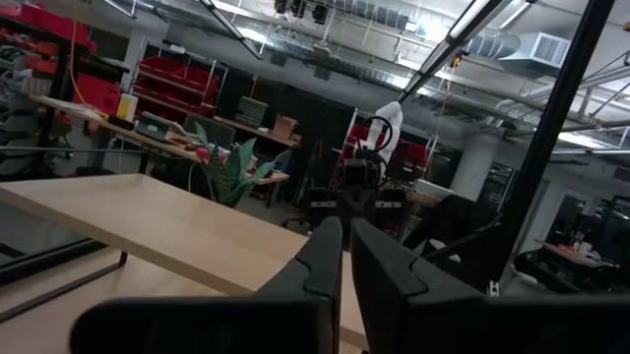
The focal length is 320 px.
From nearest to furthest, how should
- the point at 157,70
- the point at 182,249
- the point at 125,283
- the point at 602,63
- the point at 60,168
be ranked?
the point at 182,249 < the point at 125,283 < the point at 60,168 < the point at 602,63 < the point at 157,70

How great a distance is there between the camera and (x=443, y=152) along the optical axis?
187.19 inches

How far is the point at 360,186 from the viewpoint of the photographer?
626 millimetres

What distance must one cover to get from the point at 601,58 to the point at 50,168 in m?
5.304

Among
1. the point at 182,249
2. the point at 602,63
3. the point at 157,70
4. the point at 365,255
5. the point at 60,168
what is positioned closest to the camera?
the point at 365,255

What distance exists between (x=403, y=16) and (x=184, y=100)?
3.170 m

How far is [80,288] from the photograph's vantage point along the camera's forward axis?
404 mm

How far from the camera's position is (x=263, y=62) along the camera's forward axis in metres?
4.925

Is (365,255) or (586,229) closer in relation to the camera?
(365,255)

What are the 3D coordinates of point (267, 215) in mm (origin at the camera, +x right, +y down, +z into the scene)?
(-622, 448, 3976)

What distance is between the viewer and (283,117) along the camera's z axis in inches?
190.39

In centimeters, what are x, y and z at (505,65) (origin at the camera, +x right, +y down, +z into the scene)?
(220.5, -134.3, 370.0)

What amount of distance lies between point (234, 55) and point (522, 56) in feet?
12.634

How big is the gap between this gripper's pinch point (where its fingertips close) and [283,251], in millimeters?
268

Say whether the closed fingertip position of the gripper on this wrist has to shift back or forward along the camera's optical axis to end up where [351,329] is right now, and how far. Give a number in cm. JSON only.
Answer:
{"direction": "forward", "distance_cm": 14.1}

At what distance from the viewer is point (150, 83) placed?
4634 mm

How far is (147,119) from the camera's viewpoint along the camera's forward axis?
7.002 ft

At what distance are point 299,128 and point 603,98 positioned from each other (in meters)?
3.859

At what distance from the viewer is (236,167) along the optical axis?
23.72 inches

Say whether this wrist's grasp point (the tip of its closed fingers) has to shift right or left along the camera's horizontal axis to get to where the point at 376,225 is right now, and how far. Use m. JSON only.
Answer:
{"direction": "right", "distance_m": 0.105}

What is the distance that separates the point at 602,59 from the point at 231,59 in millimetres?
4592

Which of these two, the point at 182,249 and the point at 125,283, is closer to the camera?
the point at 182,249

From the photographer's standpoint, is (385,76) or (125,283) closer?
(125,283)

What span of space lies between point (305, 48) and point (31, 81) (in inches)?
131.55

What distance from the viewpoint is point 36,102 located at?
2.378 metres

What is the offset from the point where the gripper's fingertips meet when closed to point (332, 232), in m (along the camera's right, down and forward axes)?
(-0.006, -0.004, -0.018)

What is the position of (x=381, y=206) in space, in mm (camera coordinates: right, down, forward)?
(124, 53, 618)
